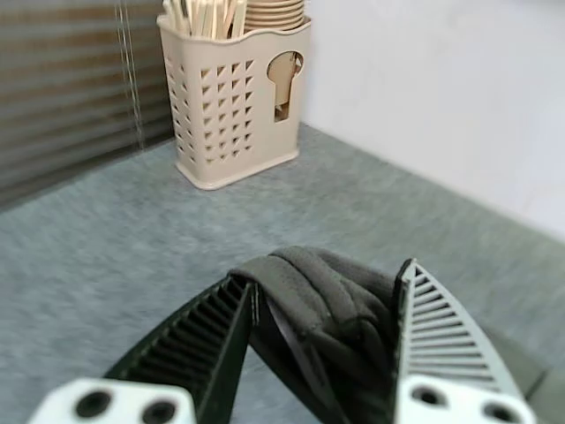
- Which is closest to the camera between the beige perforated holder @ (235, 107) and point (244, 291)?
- point (244, 291)
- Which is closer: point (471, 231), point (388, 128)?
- point (471, 231)
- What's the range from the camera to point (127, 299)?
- 12.3 in
